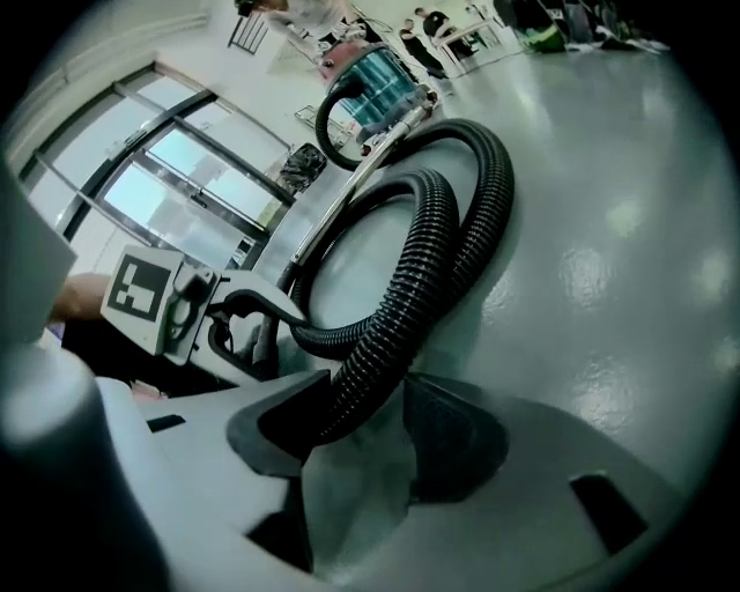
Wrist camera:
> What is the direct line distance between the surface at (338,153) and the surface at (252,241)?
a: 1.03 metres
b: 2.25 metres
b: 2.25 metres
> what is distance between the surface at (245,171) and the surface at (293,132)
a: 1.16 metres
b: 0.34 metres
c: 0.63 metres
a: 1.16 metres
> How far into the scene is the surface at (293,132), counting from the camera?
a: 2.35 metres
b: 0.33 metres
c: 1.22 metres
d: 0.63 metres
a: 2.35 metres
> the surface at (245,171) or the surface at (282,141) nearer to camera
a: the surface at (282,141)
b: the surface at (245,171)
b: the surface at (245,171)
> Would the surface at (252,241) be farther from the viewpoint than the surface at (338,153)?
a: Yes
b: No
a: Yes
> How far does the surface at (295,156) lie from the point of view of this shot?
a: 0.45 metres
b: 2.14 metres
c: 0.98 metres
b: 2.14 metres
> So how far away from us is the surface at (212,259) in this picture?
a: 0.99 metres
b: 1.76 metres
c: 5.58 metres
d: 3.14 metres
b: 1.76 metres
